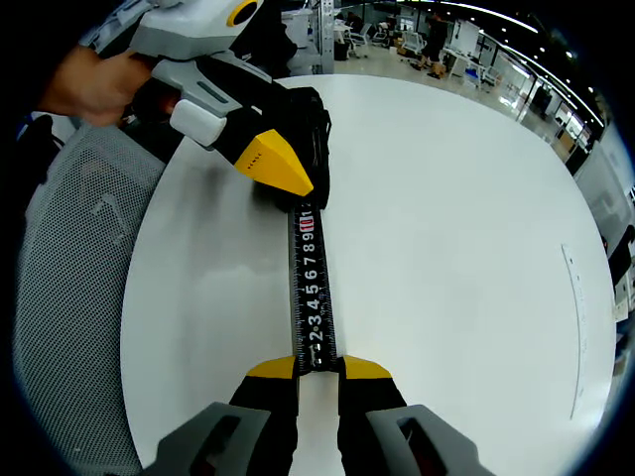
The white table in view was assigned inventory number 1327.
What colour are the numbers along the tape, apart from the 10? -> White
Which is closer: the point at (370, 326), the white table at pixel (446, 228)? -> The point at (370, 326)
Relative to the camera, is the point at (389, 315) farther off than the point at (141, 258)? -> Nope
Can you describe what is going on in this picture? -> Two grippers hold a black tape measure stretched out over a white table, with an office-like room in the background.
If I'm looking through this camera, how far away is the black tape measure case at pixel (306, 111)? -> 130 millimeters
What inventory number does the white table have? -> 1327
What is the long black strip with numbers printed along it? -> A measuring tape
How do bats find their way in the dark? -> Many bats make high-pitched calls and listen for the echoes.
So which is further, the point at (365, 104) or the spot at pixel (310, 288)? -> The point at (365, 104)
